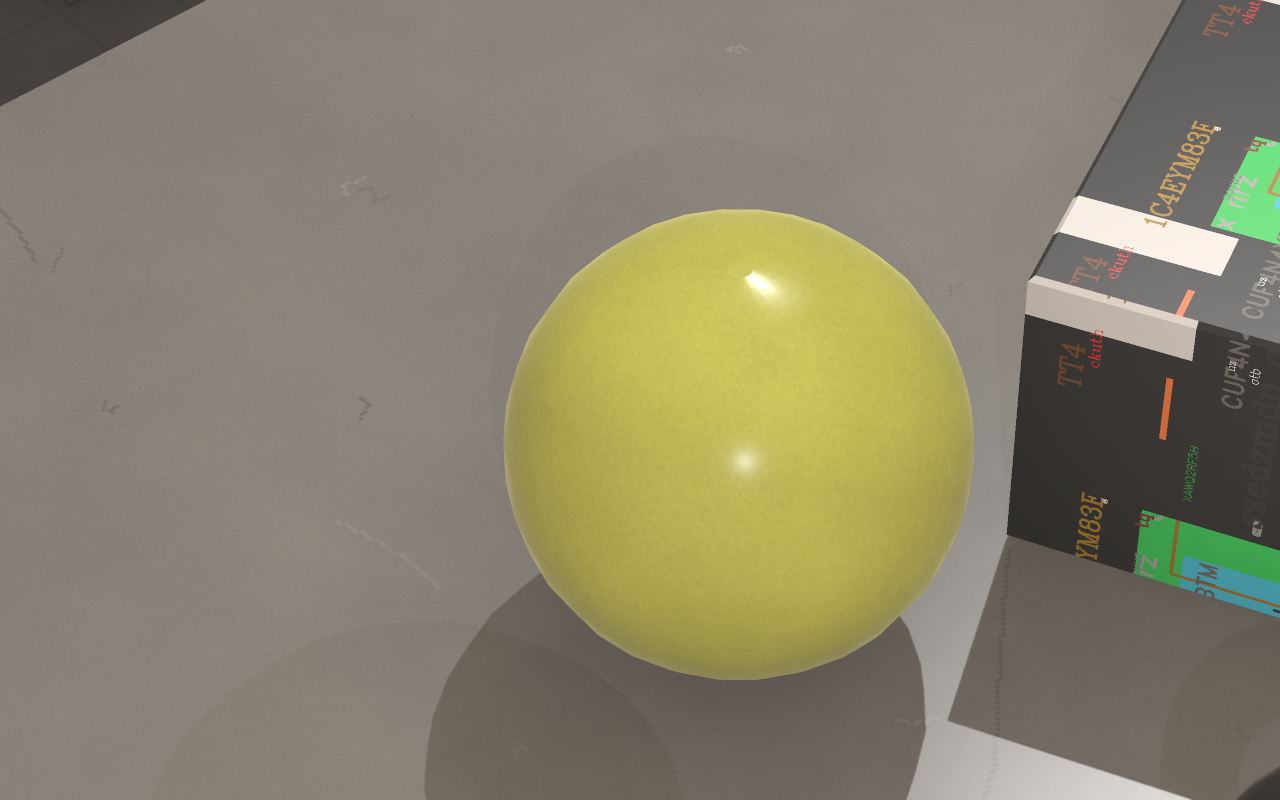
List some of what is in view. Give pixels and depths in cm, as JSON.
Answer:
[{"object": "ball", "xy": [738, 444], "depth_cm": 47.1}]

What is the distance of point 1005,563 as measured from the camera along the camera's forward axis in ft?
1.748

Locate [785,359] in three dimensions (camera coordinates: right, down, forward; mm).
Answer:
(19, -5, 473)

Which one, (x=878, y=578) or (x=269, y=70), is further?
(x=269, y=70)

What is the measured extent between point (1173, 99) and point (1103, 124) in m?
0.079

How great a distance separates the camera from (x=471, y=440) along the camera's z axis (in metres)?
0.553

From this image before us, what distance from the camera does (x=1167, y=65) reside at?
53.3 centimetres

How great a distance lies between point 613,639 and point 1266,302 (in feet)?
0.336

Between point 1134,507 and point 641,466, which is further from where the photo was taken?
point 1134,507

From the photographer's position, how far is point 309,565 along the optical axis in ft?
1.753

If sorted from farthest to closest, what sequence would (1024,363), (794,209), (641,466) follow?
(794,209), (1024,363), (641,466)

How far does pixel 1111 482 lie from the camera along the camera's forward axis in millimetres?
519

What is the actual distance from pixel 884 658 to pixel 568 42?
0.503 feet

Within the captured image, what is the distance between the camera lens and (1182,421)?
19.89 inches

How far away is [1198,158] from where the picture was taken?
51.7 cm

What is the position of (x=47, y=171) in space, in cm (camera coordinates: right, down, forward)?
(-10.0, -3.9, 60.1)

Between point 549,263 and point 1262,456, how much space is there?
13.4cm

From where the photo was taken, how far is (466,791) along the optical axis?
0.502 metres
